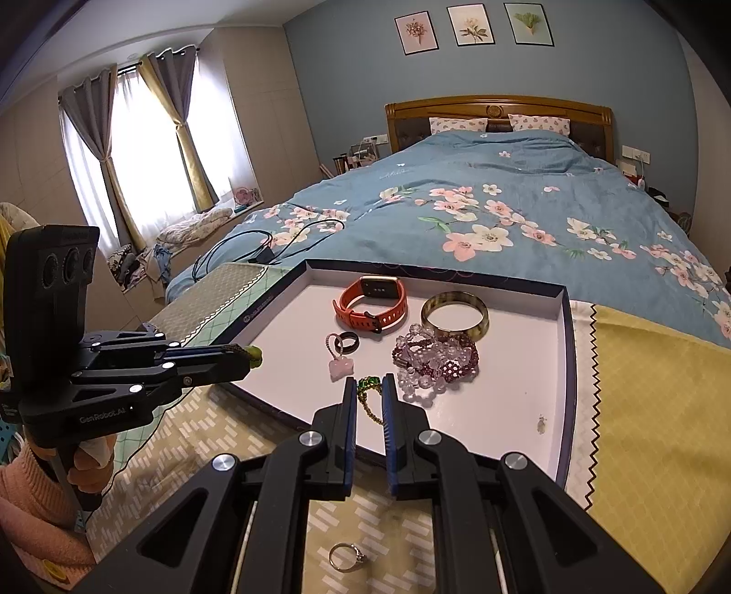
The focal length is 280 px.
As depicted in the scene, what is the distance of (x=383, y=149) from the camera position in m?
2.242

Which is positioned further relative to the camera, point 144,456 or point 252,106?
point 252,106

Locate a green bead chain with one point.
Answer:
(368,398)

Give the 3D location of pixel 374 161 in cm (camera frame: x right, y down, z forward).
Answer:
(6.5, -140.2, 226.7)

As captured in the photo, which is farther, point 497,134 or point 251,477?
point 497,134

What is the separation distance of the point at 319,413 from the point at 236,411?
0.160 meters

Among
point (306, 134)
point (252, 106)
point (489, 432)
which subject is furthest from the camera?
point (306, 134)

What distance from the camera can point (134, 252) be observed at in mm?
1635

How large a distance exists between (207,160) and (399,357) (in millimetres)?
2763

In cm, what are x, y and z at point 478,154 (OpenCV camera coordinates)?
(55.2, -80.6, 115.1)

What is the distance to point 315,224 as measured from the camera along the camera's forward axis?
0.895m

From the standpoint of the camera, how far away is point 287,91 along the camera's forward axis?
206.1cm

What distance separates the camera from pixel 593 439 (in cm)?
13.0

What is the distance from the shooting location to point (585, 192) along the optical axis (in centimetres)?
73.2

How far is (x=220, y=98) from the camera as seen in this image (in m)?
1.692

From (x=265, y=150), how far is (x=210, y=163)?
1.792ft

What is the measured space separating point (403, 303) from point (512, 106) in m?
2.105

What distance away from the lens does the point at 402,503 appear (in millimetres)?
139
